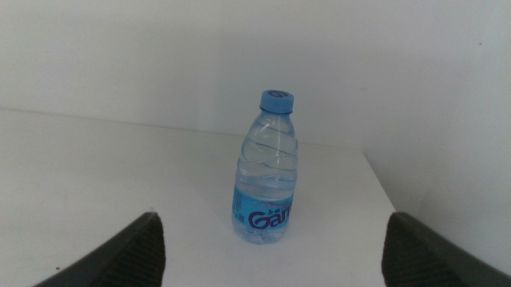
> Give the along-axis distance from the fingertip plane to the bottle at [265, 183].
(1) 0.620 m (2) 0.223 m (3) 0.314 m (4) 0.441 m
2
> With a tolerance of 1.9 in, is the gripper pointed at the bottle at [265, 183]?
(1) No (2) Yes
1
